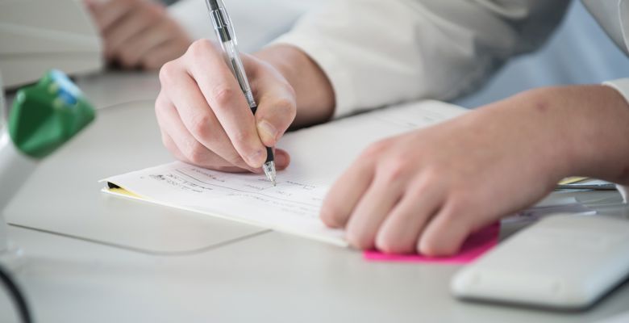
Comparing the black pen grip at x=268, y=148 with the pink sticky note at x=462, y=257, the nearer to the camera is the pink sticky note.
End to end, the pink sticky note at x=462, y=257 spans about 7.3 cm.
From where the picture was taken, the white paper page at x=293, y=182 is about 79.2 cm away.
